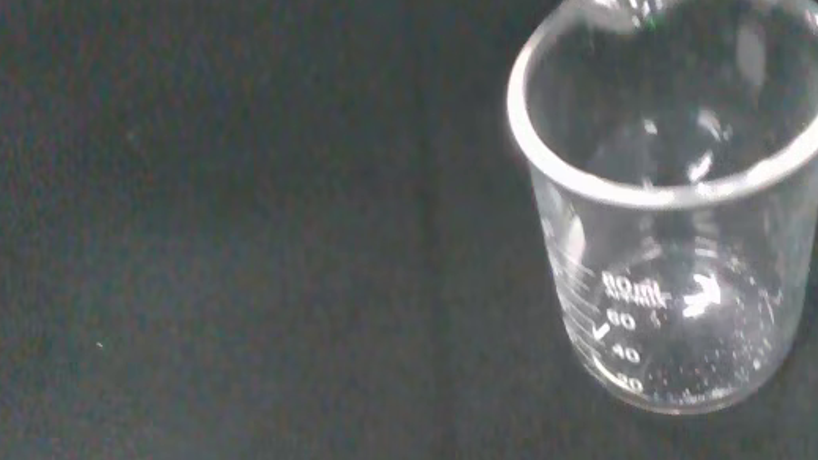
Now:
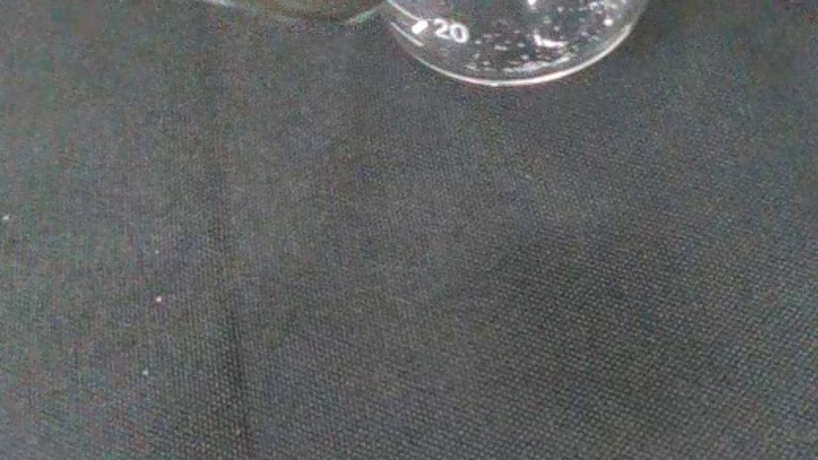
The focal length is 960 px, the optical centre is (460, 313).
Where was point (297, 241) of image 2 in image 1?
out of view
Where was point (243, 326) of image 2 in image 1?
out of view
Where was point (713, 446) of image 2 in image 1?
out of view
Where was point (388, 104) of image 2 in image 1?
[580, 425]
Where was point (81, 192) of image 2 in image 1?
out of view
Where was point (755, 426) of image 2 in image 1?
out of view
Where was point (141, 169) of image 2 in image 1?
out of view
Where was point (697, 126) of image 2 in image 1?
out of view
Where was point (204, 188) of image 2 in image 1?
out of view
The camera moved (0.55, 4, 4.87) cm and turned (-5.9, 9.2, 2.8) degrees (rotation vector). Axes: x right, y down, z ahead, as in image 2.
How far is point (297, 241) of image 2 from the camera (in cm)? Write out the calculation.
Same point in image 1: out of view, so can't triangulate
Depth: about 16.3 cm
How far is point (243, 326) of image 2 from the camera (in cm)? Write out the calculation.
Same point in image 1: out of view, so can't triangulate
Depth: about 15.6 cm
